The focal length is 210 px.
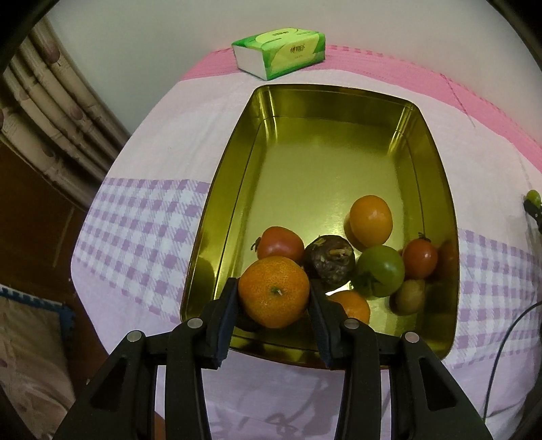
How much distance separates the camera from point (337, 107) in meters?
0.19

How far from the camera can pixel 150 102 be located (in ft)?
1.95

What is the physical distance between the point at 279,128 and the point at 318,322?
0.670ft

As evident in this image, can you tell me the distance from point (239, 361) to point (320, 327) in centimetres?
9.9

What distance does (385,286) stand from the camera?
0.12m

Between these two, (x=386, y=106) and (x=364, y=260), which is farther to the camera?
(x=386, y=106)

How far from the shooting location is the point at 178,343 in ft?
0.20

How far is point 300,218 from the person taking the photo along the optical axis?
0.17 meters

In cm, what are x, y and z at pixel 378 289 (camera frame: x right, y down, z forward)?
(7.0, 4.1, 12.1)

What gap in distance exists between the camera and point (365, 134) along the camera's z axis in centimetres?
19.9

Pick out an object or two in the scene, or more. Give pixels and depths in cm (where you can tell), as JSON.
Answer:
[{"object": "gold tin tray", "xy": [217, 190], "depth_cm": 14.7}, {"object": "green tissue pack", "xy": [279, 51], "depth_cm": 22.8}, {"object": "curtain", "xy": [44, 112]}, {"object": "black cable", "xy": [505, 338]}, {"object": "orange mandarin", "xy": [273, 292], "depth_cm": 9.6}, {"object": "green tomato", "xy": [382, 271], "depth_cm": 12.0}]

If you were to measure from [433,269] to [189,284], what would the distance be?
17.4 centimetres

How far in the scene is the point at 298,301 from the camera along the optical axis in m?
0.10

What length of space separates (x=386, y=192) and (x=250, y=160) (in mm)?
134

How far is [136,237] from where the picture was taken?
195 mm

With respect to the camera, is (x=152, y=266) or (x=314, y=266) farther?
(x=152, y=266)

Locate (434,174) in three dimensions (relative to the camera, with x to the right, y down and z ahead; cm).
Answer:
(13.8, -4.6, 13.4)

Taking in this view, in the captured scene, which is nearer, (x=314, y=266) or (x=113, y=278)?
(x=314, y=266)
